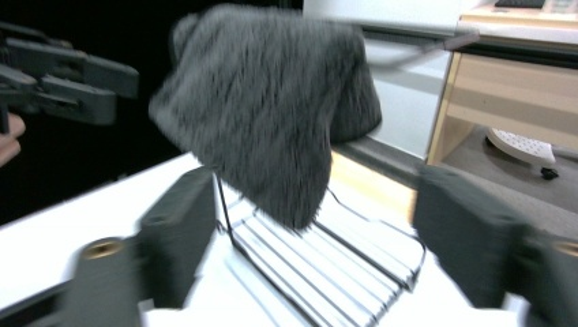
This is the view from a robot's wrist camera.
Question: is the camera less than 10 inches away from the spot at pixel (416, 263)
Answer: no

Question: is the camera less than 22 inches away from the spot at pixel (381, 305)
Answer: yes

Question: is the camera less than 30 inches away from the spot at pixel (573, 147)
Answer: no

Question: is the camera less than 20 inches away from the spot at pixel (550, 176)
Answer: no

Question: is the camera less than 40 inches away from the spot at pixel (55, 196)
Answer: no

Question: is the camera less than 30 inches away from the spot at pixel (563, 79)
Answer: no

